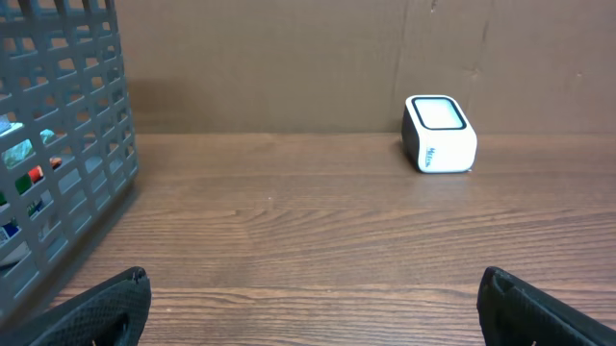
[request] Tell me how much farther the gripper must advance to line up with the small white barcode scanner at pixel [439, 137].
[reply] 366 millimeters
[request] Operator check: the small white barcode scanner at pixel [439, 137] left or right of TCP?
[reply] Right
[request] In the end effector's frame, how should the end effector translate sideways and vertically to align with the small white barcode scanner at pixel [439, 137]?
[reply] Right: 192 millimeters, down: 83 millimeters
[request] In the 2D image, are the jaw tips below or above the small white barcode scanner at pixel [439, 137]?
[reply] Below
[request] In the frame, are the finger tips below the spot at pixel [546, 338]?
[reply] No
